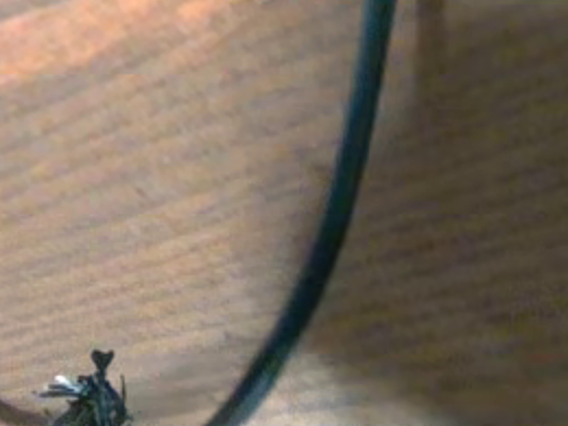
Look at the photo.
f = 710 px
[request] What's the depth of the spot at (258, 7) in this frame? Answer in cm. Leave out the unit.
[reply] 13.2
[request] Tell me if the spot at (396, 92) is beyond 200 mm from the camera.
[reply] No
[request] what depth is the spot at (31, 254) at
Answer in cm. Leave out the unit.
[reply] 16.3
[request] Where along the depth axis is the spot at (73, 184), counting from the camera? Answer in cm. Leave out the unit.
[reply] 15.7
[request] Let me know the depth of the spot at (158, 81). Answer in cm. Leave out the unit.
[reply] 14.5
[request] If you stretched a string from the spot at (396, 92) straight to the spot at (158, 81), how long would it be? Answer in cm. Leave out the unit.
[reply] 5.2
